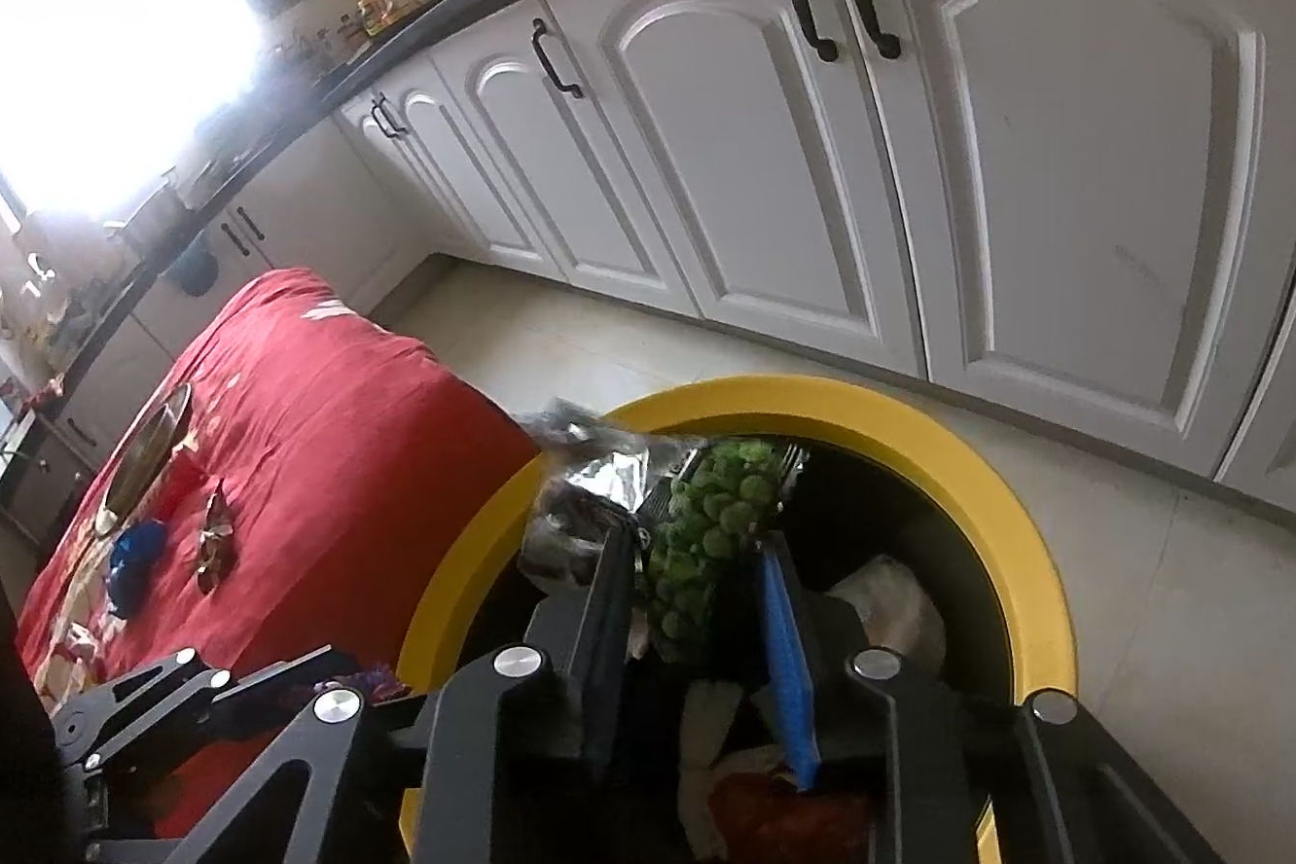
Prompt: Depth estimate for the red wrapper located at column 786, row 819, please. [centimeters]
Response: 30

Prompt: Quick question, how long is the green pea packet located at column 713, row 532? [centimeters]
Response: 4

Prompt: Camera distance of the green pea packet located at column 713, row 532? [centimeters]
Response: 11

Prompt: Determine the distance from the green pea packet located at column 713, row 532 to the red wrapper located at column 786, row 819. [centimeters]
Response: 30

